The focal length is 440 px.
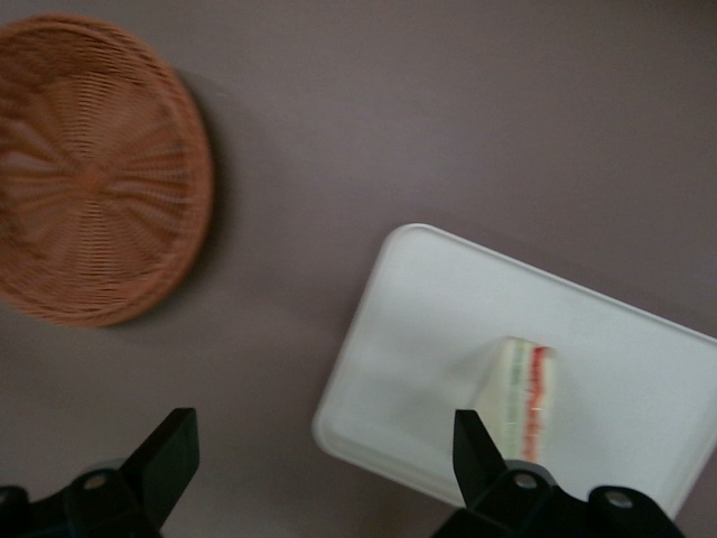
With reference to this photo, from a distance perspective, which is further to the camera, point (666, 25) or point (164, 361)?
point (164, 361)

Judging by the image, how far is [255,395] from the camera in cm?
47.9

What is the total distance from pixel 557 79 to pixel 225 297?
398mm

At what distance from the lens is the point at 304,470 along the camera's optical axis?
1.589 feet

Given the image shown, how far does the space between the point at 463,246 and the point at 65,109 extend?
433 millimetres

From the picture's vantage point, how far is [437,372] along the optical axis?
0.455 metres

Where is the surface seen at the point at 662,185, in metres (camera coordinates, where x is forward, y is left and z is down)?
(0.412, -0.287, -0.085)

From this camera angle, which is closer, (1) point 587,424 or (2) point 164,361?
(1) point 587,424

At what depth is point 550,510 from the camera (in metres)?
0.097

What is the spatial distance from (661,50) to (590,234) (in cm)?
17.6

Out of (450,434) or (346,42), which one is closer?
(346,42)

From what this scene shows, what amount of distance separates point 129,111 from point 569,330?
49.9 cm

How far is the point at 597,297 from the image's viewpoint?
430mm

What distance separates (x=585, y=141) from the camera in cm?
41.4

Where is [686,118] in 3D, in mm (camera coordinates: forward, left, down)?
(402, -302, -146)

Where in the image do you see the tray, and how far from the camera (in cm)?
(415, 336), 45.3 cm

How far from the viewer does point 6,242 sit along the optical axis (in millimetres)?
459

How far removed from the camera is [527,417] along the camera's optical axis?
390mm
